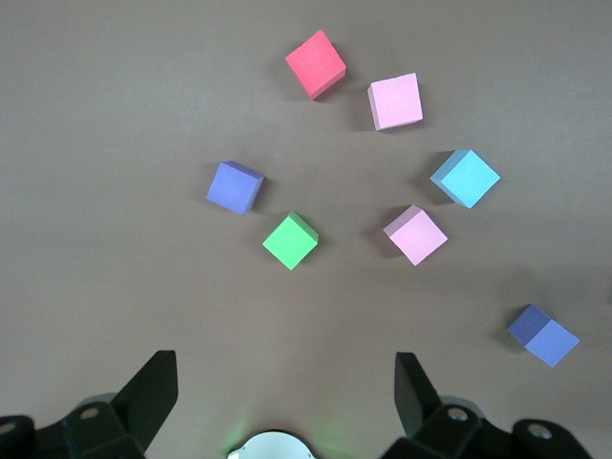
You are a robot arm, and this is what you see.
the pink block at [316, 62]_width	6.1 centimeters.
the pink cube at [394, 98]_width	6.5 centimeters.
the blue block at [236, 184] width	6.6 centimeters.
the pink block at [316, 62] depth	50.3 centimeters.
